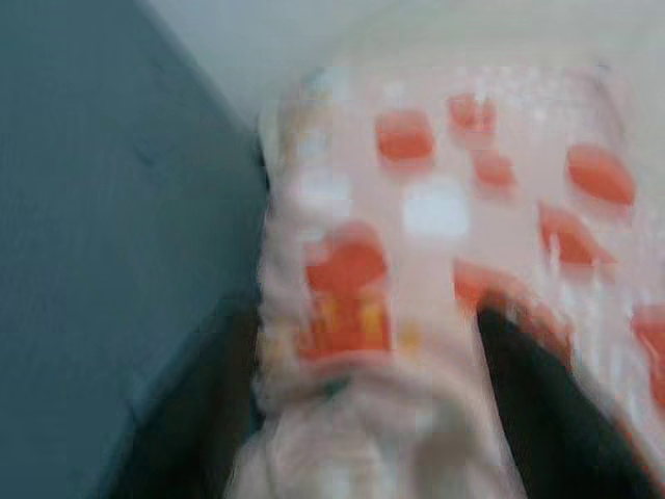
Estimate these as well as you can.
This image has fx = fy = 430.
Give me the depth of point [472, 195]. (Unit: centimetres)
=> Approximately 28.5 cm
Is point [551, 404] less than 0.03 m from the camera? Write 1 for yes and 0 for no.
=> 0
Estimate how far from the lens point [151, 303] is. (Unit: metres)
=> Approximately 0.230 m
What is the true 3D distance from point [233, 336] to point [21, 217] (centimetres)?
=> Approximately 15.2 cm
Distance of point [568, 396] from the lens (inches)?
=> Approximately 2.9 in
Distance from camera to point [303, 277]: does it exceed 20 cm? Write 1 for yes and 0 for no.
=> 1
